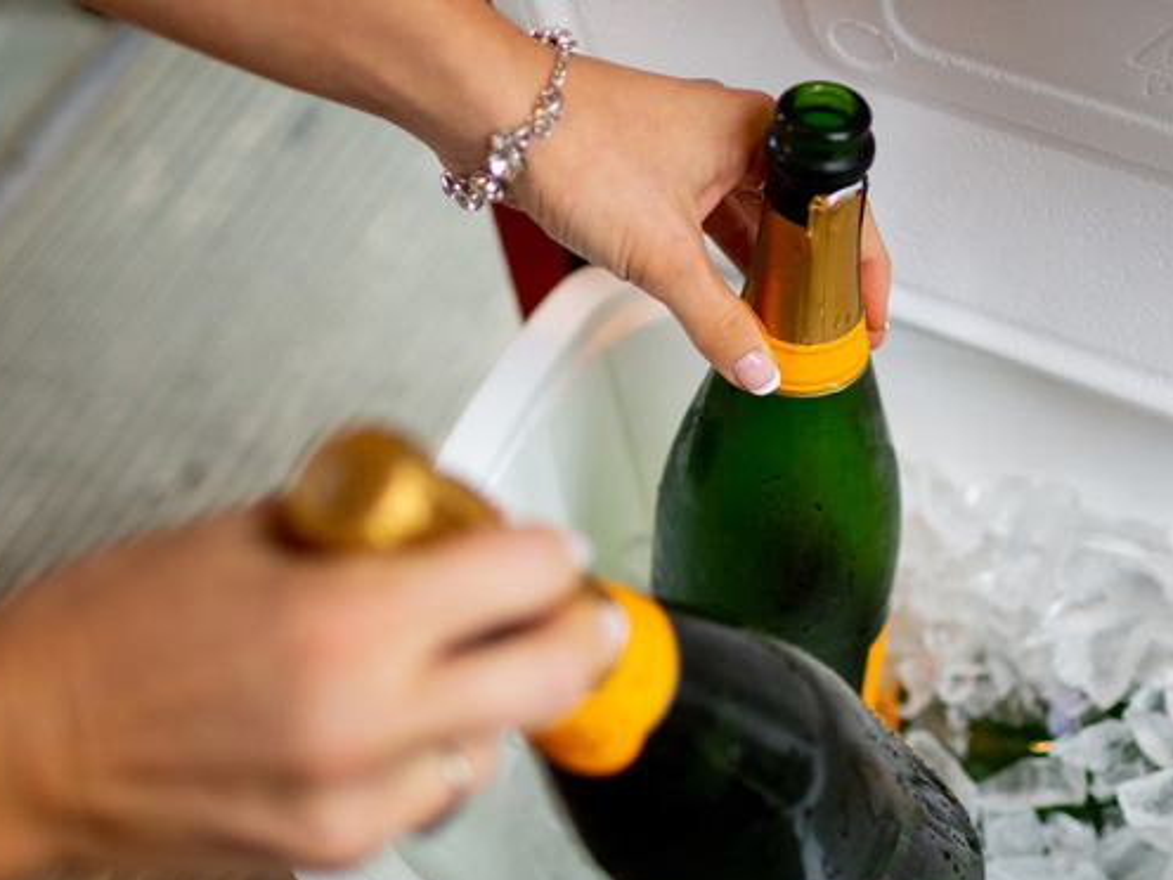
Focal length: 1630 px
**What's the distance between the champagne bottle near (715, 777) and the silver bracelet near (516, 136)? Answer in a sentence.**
The real-world distance between the champagne bottle near (715, 777) and the silver bracelet near (516, 136) is approximately 0.230 metres.

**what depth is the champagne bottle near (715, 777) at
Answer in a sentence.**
The range from the camera to the champagne bottle near (715, 777) is 0.453 metres.

